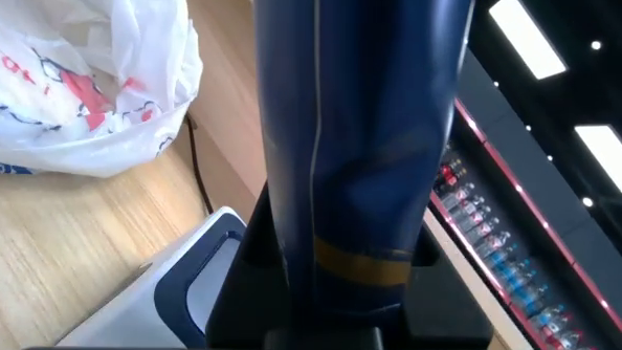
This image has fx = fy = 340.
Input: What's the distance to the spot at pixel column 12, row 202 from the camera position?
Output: about 6.3 in
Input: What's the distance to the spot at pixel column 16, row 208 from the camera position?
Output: about 6.3 in
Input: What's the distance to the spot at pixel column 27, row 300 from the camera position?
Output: about 5.5 in
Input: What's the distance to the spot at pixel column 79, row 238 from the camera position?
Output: about 7.0 in
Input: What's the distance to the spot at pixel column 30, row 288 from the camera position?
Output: about 5.6 in
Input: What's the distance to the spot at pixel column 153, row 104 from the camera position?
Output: about 10.3 in
